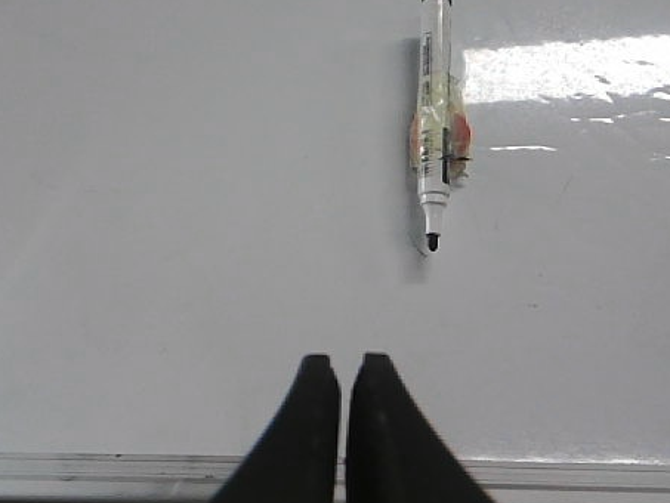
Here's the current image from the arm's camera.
The uncapped white cylindrical marker located at (434, 119) — depth?
Answer: I'd estimate 33.9 centimetres.
Need the farther of the surface at (519, 463) and the surface at (243, 82) from the camera.
Answer: The surface at (243, 82), it's more distant.
camera to the surface at (530, 416) distance pls
Answer: Maybe 31.9 centimetres.
Could you work out the distance between the surface at (292, 210) and the uncapped white cylindrical marker located at (434, 119)?
Answer: Around 8.2 centimetres.
How far off is the surface at (142, 240) from whoever took this picture?
Answer: Somewhere near 35.5 centimetres.
Give me the depth of the surface at (163, 272).
Answer: 34.9 centimetres, roughly.
Check: the surface at (519, 475) nearer than 63 centimetres to camera?
Answer: yep
